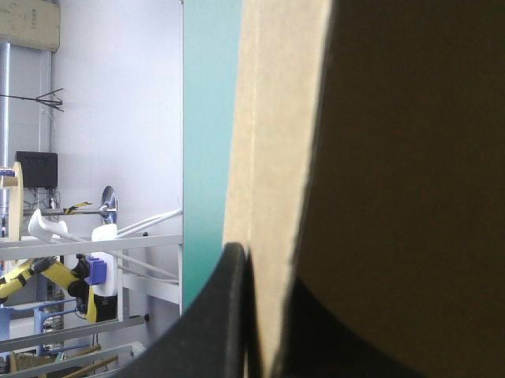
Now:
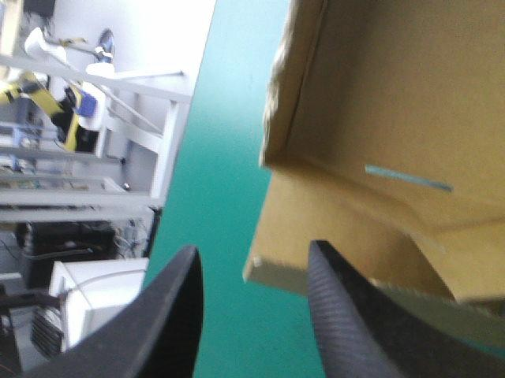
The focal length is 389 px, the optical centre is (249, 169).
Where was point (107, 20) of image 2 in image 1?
[107, 178]
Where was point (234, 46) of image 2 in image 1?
[208, 207]
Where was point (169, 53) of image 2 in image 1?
[168, 196]
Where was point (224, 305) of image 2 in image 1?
out of view
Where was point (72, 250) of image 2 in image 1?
out of view
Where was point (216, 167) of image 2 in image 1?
hidden
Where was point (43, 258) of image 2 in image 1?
out of view
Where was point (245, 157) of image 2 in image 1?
hidden
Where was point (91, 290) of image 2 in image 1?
out of view
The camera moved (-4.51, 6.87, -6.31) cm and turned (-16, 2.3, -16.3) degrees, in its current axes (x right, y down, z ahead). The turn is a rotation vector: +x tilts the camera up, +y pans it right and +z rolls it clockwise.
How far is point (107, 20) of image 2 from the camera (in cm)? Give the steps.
In image 1: (107, 178)
Lens distortion: small
Without the rotation = (107, 178) rotated by (16, -2.3, 16.3) degrees = (101, 22)
Disparity in x = 101 - 107 = -6 px, too small to triangulate
Depth ≈ 355.7 cm
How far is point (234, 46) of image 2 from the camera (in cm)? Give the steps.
In image 1: (208, 207)
Lens distortion: small
Without the rotation = (208, 207) rotated by (16, -2.3, 16.3) degrees = (198, 83)
Disparity in y = 83 - 46 = 37 px
Pixels from centre = 83 - 169 = -86 px
Depth = (focal length * move down - pixels from centre * move ahead) / disparity = (389 * 6.87 - (-86) * (-6.31)) / 37 = (2672.43 - 542.66) / 37 = 2129.77 / 37 = 57.6 cm
